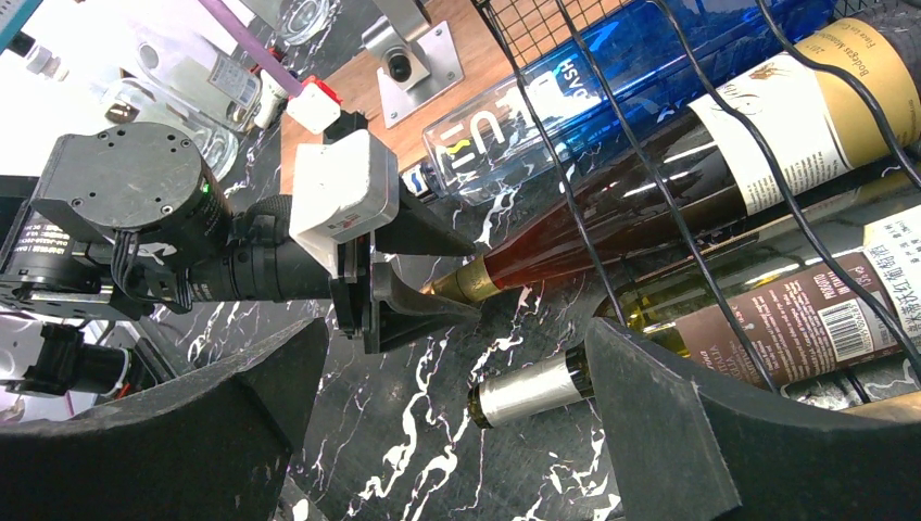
- distance from fingertips to the wine rack seen at (532, 24)?
- about 393 mm
- From where this photo was taken, how far away is the blue bottle?
- about 340 mm
- Would the gripper have to move left or right to meet the blue bottle?
- right
